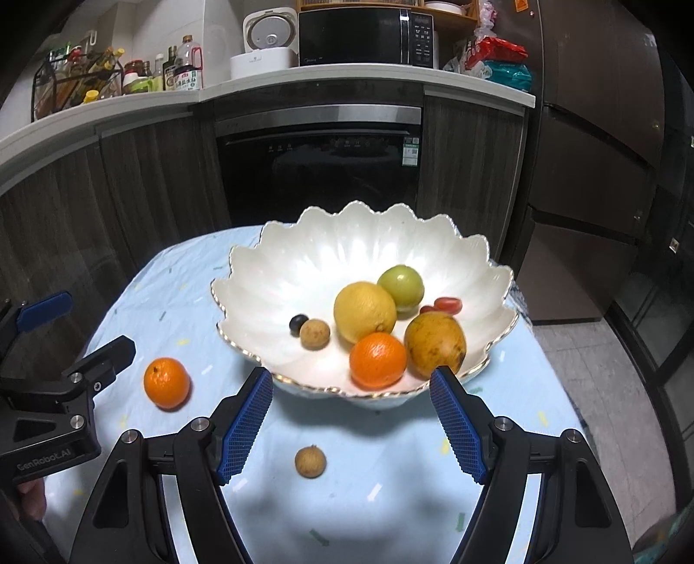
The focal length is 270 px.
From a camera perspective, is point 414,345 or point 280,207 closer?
point 414,345

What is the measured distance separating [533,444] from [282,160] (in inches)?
31.20

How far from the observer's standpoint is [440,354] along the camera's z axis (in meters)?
0.182

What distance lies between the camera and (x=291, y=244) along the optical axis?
1.063 ft

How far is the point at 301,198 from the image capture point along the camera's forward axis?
0.749 meters

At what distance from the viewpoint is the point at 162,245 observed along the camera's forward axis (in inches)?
20.30

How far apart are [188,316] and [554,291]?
42.52 inches

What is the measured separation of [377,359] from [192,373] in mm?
181

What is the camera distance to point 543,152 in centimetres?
52.6

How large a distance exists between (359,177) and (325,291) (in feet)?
1.709

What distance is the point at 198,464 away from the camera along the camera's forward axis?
0.175ft

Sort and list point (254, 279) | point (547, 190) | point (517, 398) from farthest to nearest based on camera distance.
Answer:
1. point (547, 190)
2. point (254, 279)
3. point (517, 398)

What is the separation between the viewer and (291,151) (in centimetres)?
65.6

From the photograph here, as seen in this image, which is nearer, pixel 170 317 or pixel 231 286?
pixel 231 286

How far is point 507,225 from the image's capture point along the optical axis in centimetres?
76.9

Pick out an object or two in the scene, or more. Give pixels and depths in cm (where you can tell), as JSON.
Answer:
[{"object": "counter", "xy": [129, 108]}, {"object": "small brown longan", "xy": [310, 462], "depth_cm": 15.1}]

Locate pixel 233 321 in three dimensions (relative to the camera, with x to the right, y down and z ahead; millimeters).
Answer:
(-98, 19, 207)

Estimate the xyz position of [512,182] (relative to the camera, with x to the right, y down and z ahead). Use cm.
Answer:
(50.6, -36.2, 67.0)
